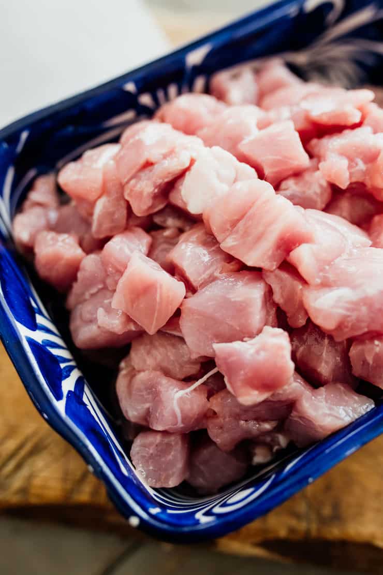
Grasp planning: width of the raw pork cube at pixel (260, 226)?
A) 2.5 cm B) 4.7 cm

A

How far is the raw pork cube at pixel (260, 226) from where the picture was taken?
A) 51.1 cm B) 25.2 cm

B

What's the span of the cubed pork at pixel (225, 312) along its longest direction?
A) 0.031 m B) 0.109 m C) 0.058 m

A

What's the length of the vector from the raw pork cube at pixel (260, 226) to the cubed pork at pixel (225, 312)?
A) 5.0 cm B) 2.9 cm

B

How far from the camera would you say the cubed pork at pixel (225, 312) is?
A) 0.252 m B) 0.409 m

A

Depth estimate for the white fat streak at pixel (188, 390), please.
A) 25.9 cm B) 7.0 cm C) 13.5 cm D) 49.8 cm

A

